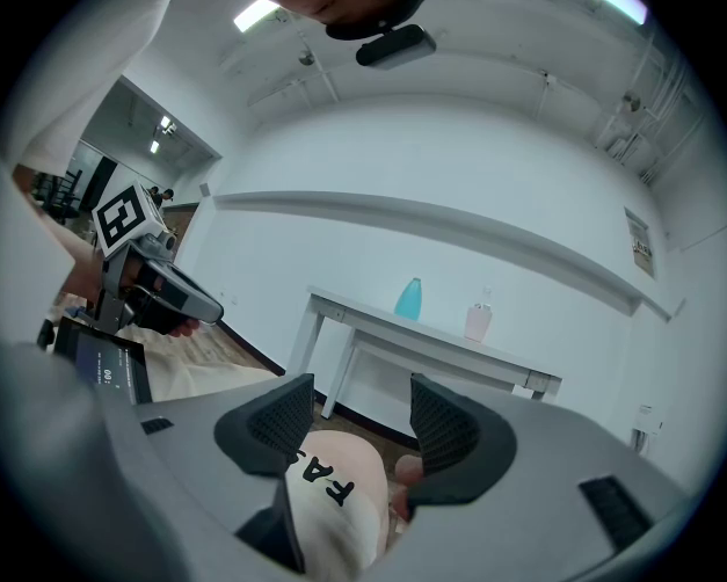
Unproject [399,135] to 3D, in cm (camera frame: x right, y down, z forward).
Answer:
(30.0, -130.1, 115.8)

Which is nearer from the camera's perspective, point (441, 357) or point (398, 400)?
point (441, 357)

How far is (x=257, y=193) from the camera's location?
1574mm

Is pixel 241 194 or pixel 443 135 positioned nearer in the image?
pixel 443 135

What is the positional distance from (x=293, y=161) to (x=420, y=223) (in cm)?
142.6

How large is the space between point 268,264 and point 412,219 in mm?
1275

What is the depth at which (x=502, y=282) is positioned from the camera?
90.9cm

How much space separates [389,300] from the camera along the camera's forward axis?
1.097m

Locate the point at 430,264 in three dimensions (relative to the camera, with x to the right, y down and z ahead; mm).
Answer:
(427, -166, 1064)

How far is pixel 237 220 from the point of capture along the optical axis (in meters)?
1.804

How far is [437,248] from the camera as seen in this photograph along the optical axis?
1.070 m

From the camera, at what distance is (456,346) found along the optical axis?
406 mm

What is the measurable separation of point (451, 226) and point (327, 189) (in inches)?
37.90

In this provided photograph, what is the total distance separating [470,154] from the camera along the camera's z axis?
959mm

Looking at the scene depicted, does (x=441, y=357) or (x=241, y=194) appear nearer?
(x=441, y=357)

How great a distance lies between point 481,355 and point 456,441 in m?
0.441

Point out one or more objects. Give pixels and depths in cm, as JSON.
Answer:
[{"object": "teal vessel", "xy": [408, 298], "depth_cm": 54.3}, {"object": "pale pinkish vessel", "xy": [480, 320], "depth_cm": 47.0}]

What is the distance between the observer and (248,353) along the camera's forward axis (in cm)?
134.1
